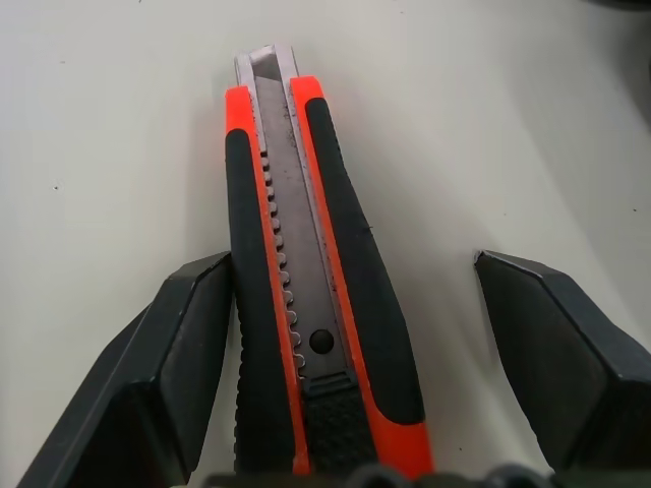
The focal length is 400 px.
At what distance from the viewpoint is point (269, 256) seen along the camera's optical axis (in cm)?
8.8

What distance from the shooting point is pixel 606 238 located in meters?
0.100

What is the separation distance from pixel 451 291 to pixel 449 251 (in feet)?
0.033

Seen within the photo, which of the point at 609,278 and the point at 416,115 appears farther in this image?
the point at 416,115

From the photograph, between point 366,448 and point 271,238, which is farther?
point 271,238

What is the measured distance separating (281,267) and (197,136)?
53 mm

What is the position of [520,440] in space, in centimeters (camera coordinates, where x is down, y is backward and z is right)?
(4.2, -8.5, 4.2)

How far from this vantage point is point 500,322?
0.301 feet

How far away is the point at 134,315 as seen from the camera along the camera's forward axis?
0.306ft

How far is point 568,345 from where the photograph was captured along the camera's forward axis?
66 mm

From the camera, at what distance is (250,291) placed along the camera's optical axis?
0.085 m

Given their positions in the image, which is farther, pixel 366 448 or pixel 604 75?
pixel 604 75

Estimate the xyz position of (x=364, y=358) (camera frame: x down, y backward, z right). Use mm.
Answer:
(21, -76, 7)

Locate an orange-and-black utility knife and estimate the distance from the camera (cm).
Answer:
(306, 296), 8.7 cm

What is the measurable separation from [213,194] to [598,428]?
9.6cm

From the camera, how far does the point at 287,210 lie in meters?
0.097

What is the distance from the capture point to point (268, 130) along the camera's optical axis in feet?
0.356
